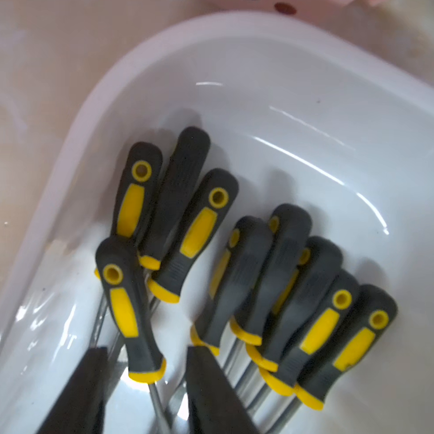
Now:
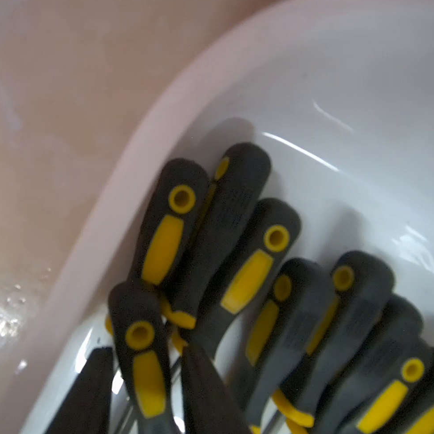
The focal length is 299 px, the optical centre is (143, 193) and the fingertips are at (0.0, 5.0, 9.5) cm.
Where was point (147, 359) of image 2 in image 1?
[120, 293]
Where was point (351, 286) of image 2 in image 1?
[277, 230]
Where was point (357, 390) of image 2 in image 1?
[296, 316]
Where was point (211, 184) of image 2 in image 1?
[165, 159]
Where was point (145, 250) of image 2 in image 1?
[118, 211]
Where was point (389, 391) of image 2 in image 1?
[323, 317]
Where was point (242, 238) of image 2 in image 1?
[193, 199]
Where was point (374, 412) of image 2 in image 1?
[313, 334]
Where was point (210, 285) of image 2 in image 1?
[172, 237]
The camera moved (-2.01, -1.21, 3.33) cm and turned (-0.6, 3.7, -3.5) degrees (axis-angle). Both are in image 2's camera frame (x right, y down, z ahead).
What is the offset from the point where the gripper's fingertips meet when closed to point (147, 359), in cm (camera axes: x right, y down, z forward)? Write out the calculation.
Same point in image 1: (120, 293)
Lens distortion: small
Corrected for the turn = (120, 293) rotated by (0.6, -3.7, 3.5) degrees = (95, 288)
Parallax in y = 288 − 359 = -71 px
Pixels from centre = 288 − 193 = 95 px
Depth = (focal length × move down − pixels from centre × move ahead) / parallax = (299 × (-1.21) − 95 × 3.33) / (-71) = (-361.79 − 316.35) / (-71) = -678.14 / (-71) = 9.6 cm
Right of the camera ≈ 0.1 cm
Down from the camera ≈ 5.0 cm
From the fingertips = (right, down, depth) − fingertips = (0.1, 5.0, 9.6) − (0.0, 5.0, 9.5) = (0.1, 0.0, 0.1) cm
Between the fingers? yes
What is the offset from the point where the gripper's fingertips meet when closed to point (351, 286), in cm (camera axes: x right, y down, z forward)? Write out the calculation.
Same point in image 1: (277, 230)
Lens distortion: small
Corrected for the turn = (277, 230) rotated by (0.6, -3.7, 3.5) degrees = (252, 233)
Parallax in x = 252 − 351 = -99 px
Pixels from centre = 252 − 143 = 109 px
Depth = (focal length × move right − pixels from centre × move ahead) / parallax = (299 × (-2.01) − 109 × 3.33) / (-99) = (-600.99 − 362.97) / (-99) = -963.96 / (-99) = 9.7 cm
Right of the camera = (x − centre x) × depth / focal length = (351 − 143) × 9.7 / 299 = 6.7 cm
Down from the camera = (y − centre y) × depth / focal length = (286 − 193) × 9.7 / 299 = 3.0 cm
From the fingertips = (right, down, depth) − fingertips = (6.7, 3.0, 9.7) − (0.0, 5.0, 9.5) = (6.7, -2.0, 0.2) cm
Between the fingers? no
